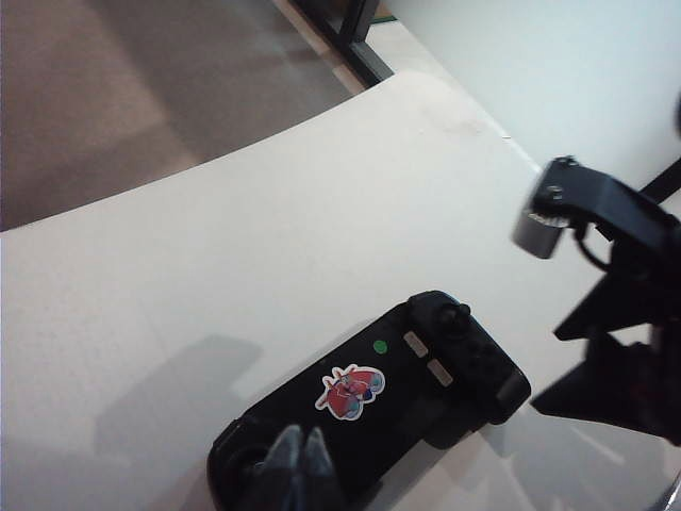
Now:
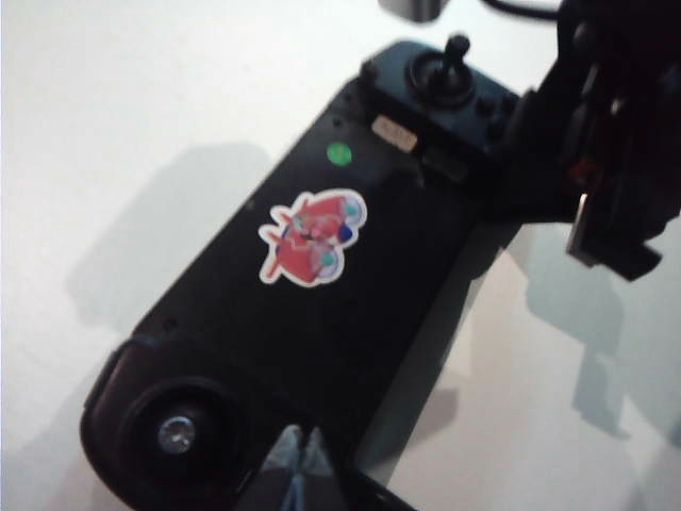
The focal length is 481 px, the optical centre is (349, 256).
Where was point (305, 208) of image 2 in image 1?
[351, 373]
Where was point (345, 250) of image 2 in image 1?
[364, 405]
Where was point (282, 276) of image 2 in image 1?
[326, 408]
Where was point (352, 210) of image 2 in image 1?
[377, 382]
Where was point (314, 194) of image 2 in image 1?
[358, 366]
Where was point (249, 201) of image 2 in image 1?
[322, 359]
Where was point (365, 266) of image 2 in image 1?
[373, 418]
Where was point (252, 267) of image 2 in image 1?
[312, 398]
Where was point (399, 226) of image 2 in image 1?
[400, 400]
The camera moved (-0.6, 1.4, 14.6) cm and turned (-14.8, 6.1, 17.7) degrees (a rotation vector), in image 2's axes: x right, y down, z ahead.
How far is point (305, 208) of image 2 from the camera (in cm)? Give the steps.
Same point in image 1: (351, 373)
Lens distortion: small
Without the rotation = (351, 373) rotated by (14.8, -6.1, -17.7) degrees = (317, 250)
Shift in y = 250 − 208 = 42 px
Pixels from centre = 250 − 256 = -6 px
Depth = (focal length × move down − pixels from centre × move ahead) / shift = (481 × 1.4 − (-6) × 14.6) / 42 = (673.4 − (-87.6)) / 42 = 761 / 42 = 18.1 cm
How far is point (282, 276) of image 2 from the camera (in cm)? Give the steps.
Same point in image 1: (326, 408)
Lens distortion: small
Without the rotation = (326, 408) rotated by (14.8, -6.1, -17.7) degrees = (304, 289)
Shift in x = 304 − 282 = 22 px
Pixels from centre = 304 − 349 = -45 px
Depth = (focal length × move right − pixels from centre × move ahead) / shift = (481 × (-0.6) − (-45) × 14.6) / 22 = (-288.6 − (-657)) / 22 = 368.4 / 22 = 16.7 cm
